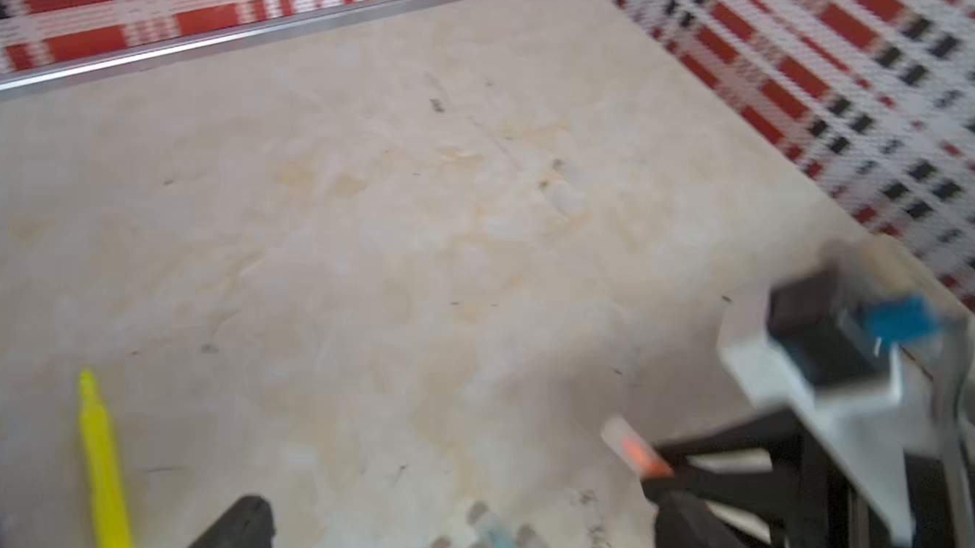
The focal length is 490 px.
Checking: how far is the yellow pen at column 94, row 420 from my camera right now in centimetres? Don't use digits. twenty-nine centimetres
Is the yellow pen on the gripper's right or left side? left
